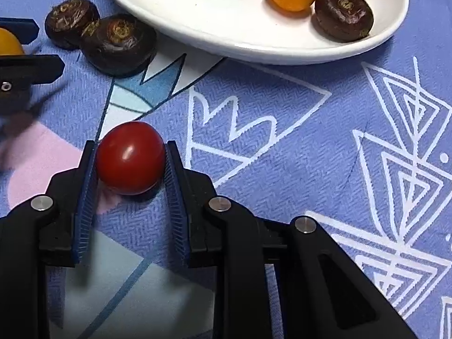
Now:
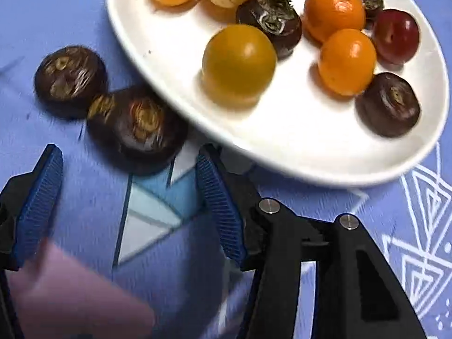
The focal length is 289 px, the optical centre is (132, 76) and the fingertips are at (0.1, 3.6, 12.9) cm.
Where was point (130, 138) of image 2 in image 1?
[108, 44]
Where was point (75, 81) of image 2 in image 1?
[73, 16]
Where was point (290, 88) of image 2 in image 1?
[244, 9]
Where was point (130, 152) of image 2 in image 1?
[107, 53]
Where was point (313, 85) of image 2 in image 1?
[268, 9]
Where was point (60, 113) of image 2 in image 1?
[65, 45]
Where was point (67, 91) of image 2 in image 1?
[66, 24]
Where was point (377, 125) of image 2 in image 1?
[331, 32]
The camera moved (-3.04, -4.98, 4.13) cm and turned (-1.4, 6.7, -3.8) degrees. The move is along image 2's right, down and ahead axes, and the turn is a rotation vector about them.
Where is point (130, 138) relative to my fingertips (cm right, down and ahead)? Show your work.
Match in image 1: (108, 44)
Lens distortion: small
Without the rotation = (108, 44) rotated by (1.4, -6.7, 3.8) degrees = (76, 34)
Disparity in y = 34 - 138 = -104 px
Pixels from centre = 34 - 76 = -42 px
Depth = (focal length * move down - pixels from centre * move ahead) / disparity = (289 * (-4.98) - (-42) * 4.13) / (-104) = (-1439.22 - (-173.46)) / (-104) = -1265.76 / (-104) = 12.2 cm
Right of the camera = (x - centre x) * depth / focal length = (130 - 132) * 12.2 / 289 = -0.1 cm
Down from the camera = (y - centre y) * depth / focal length = (138 - 76) * 12.2 / 289 = 2.6 cm
Offset = (right, down, depth) - fingertips = (-0.1, 2.6, 12.2) - (0.1, 3.6, 12.9) = (-0.2, -1.0, -0.7) cm
If I closed now, would that point be between the fingertips? maybe
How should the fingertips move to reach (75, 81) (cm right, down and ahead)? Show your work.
Match in image 1: (73, 16)
Lens distortion: small
Without the rotation = (73, 16) rotated by (1.4, -6.7, 3.8) degrees = (41, 2)
Disparity in y = 2 - 81 = -79 px
Pixels from centre = 2 - 76 = -74 px
Depth = (focal length * move down - pixels from centre * move ahead) / disparity = (289 * (-4.98) - (-74) * 4.13) / (-79) = (-1439.22 - (-305.62)) / (-79) = -1133.6 / (-79) = 14.3 cm
Right of the camera = (x - centre x) * depth / focal length = (75 - 132) * 14.3 / 289 = -2.8 cm
Down from the camera = (y - centre y) * depth / focal length = (81 - 76) * 14.3 / 289 = 0.2 cm
Offset = (right, down, depth) - fingertips = (-2.8, 0.2, 14.3) - (0.1, 3.6, 12.9) = (-2.9, -3.4, 1.4) cm
If I closed now, would that point be between the fingertips? no
